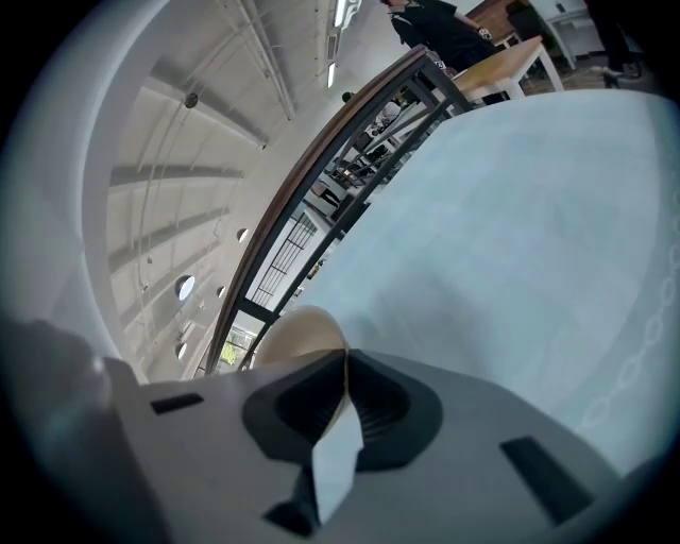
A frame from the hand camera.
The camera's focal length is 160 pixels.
greater camera distance (the spot at [290, 201], the spot at [463, 323]) ... spot at [290, 201]
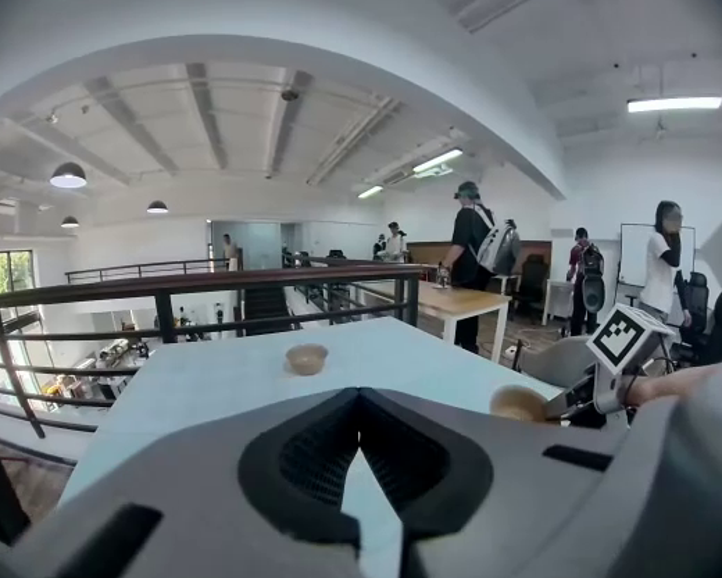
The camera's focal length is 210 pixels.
greater camera distance (the spot at [308, 352], the spot at [472, 159]) ... spot at [472, 159]
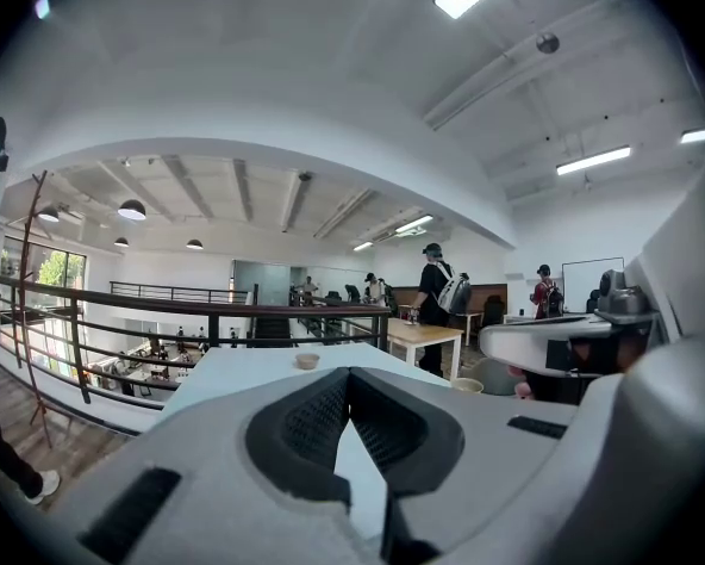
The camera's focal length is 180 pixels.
greater camera distance (the spot at [203, 141], the spot at [473, 200]) ... spot at [473, 200]
